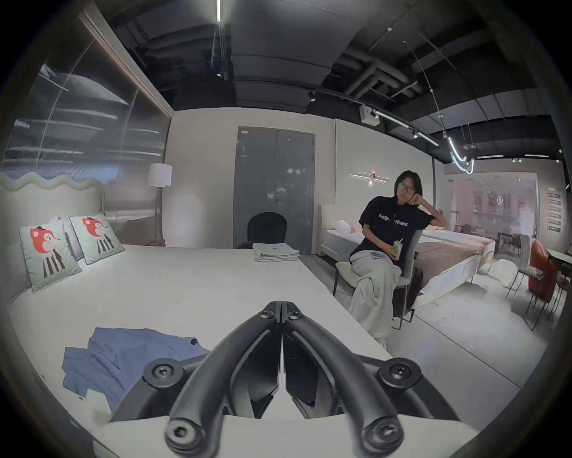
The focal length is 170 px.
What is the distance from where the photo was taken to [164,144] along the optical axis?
2359 mm

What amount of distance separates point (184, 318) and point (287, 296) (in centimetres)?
39.7

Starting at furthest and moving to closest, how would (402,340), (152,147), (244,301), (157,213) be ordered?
(157,213) > (152,147) > (402,340) > (244,301)

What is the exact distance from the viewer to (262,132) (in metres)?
2.76

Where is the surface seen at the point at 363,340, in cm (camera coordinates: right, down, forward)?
(22.2, 31.5, 38.4)

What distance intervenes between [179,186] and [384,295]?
3.21m

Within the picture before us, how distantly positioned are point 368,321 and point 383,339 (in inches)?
6.48

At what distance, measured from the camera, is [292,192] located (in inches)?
119.12

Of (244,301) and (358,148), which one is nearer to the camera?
(244,301)

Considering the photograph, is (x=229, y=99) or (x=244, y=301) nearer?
(x=244, y=301)

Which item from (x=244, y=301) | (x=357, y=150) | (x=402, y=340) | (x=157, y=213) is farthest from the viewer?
(x=357, y=150)

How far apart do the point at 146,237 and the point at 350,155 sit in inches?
158.35

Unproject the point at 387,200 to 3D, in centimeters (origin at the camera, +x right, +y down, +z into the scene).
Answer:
(80.1, -23.2, 116.7)

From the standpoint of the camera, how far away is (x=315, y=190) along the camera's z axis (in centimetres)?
309.5

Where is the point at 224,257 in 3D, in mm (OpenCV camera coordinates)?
(-418, 189, 1097)

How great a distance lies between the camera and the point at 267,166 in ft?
9.43

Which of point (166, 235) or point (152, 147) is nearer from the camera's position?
point (152, 147)

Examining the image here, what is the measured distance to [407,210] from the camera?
1.04m

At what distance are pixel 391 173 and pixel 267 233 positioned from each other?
3317mm

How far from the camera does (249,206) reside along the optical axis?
290.8 centimetres

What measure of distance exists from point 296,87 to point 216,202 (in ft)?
7.67

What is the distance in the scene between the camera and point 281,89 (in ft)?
6.94

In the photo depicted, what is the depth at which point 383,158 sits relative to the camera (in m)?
3.28
